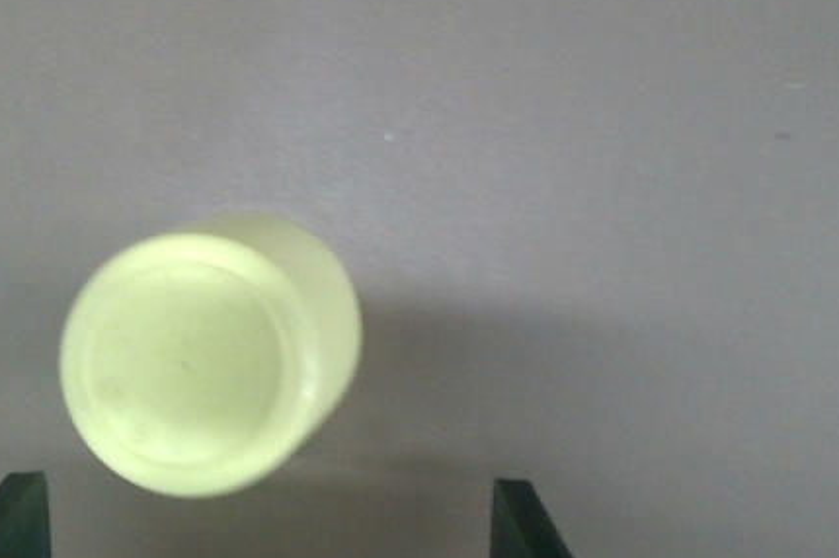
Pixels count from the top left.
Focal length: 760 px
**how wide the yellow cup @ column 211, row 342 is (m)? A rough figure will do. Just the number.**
0.05

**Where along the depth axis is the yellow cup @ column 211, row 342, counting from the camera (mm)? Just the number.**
155

